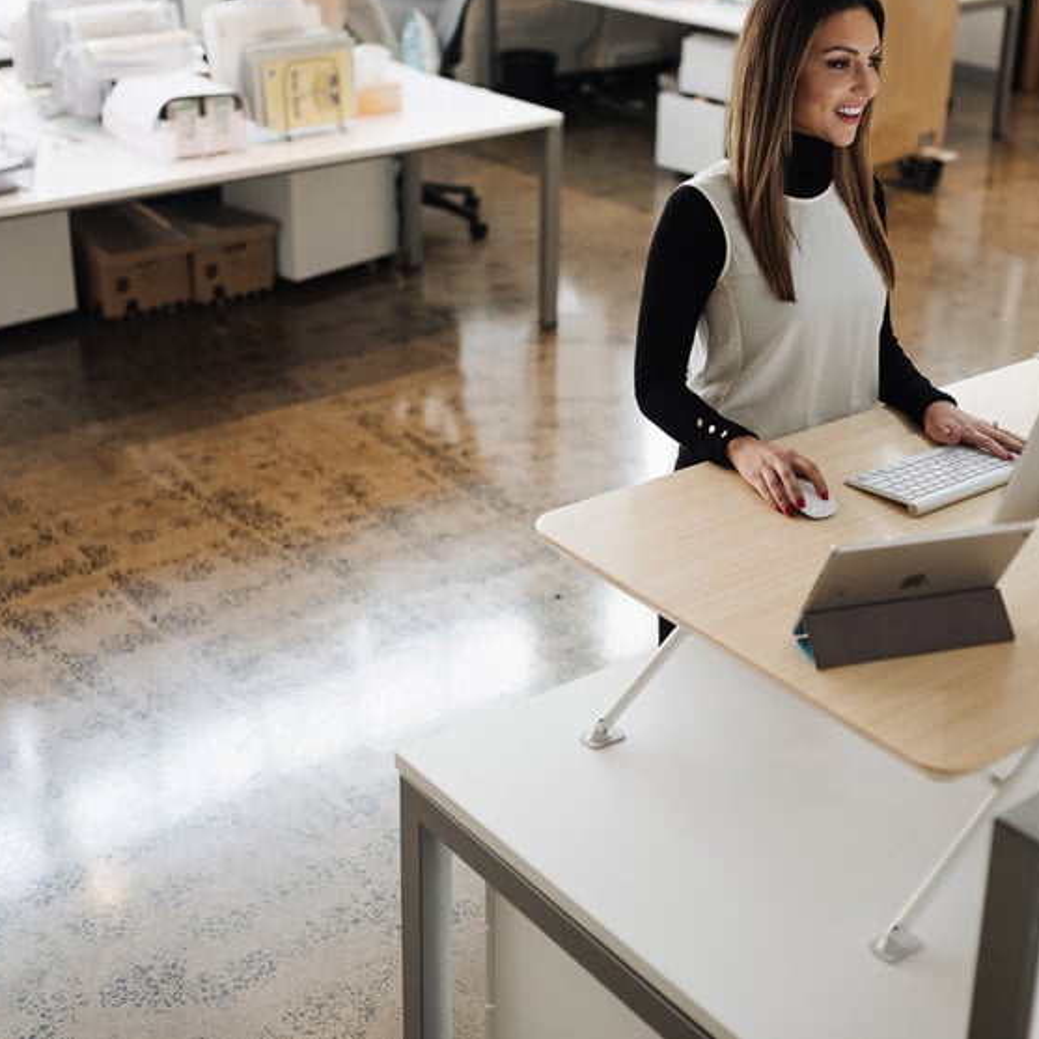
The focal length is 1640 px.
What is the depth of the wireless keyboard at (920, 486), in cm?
224.8
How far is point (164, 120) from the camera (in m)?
4.578
